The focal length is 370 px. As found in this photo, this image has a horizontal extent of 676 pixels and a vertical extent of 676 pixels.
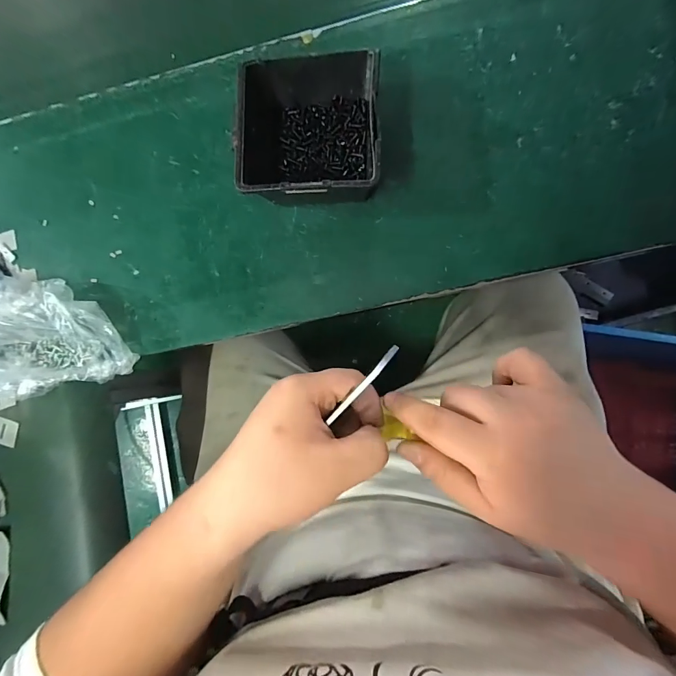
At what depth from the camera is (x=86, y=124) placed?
0.39 metres

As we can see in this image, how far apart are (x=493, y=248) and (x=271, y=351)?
1.106ft

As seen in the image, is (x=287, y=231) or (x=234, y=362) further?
(x=234, y=362)

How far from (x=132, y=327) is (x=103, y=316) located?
27 mm

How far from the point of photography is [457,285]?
0.34 metres

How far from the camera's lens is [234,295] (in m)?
0.36

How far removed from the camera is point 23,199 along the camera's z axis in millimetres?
400

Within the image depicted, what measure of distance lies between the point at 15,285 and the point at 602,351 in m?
1.23

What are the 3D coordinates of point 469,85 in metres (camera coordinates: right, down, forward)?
(0.124, -0.237, 0.349)

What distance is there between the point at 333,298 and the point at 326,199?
0.10 metres

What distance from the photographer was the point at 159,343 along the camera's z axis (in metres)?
0.37

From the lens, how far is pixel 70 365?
0.37m

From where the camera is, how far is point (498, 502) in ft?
0.68

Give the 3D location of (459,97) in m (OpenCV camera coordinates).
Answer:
(0.114, -0.227, 0.350)

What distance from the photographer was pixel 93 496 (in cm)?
37.0

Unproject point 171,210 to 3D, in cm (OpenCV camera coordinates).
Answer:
(-16.7, -12.8, 37.3)

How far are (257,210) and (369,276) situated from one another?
0.13 m

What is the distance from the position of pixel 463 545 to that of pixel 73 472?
36.7 centimetres

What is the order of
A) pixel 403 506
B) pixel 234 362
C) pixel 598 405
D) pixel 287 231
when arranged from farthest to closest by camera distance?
pixel 234 362 > pixel 598 405 > pixel 287 231 > pixel 403 506

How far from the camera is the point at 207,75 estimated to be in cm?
38.3

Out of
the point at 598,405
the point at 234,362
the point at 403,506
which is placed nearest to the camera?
the point at 403,506

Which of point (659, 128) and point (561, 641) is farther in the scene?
point (659, 128)

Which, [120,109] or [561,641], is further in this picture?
[120,109]
